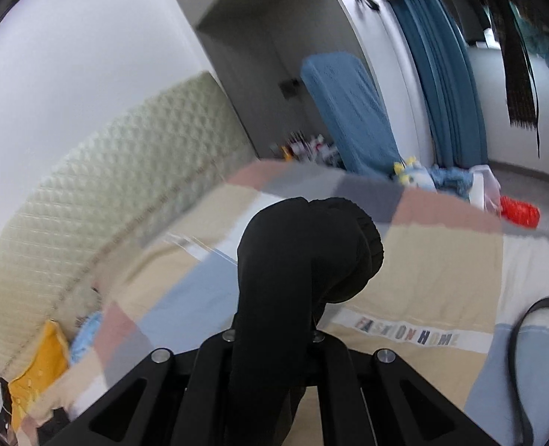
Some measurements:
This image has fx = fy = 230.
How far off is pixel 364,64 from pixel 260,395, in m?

Somewhere around 0.973 m.

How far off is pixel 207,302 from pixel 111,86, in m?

Somewhere around 0.870 m.

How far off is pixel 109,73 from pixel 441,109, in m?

Somewhere around 1.741 m.

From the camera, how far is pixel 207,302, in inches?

Its depth is about 16.6 in.

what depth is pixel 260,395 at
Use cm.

6.6 cm from the camera.

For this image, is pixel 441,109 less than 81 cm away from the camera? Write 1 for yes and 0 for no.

0

